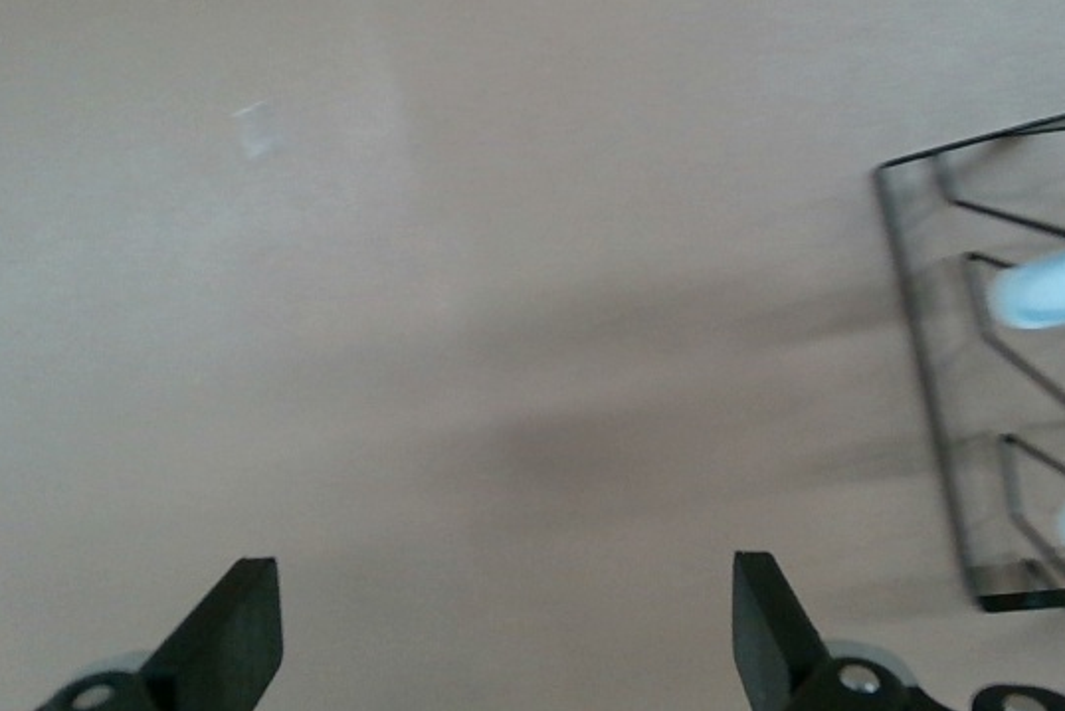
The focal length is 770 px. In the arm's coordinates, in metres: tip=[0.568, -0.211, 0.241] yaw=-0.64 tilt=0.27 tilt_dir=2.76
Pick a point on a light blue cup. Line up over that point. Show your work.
Light blue cup: pixel (1056, 290)
Spot straight below the gripper: (662, 321)
Error right in the picture ≈ 0.133 m
Error up in the picture ≈ 0.047 m
Picture right, in the arm's axes = (cos(yaw), sin(yaw)) = (cos(-0.64), sin(-0.64)) = (0.802, -0.597)
Picture up, in the arm's axes = (-sin(yaw), cos(yaw)) = (0.597, 0.802)
Move = error right × picture right + error up × picture up = 0.133 × (0.802, -0.597) + 0.047 × (0.597, 0.802) = (0.135, -0.042) m
New position = tip + move = (0.568, -0.211) + (0.135, -0.042) = (0.703, -0.253) m
Length of the move = √(0.135² + (-0.042)²) = 0.141 m
Lined up already (within 0.02 m)? 0.141 ≥ 0.02, so no
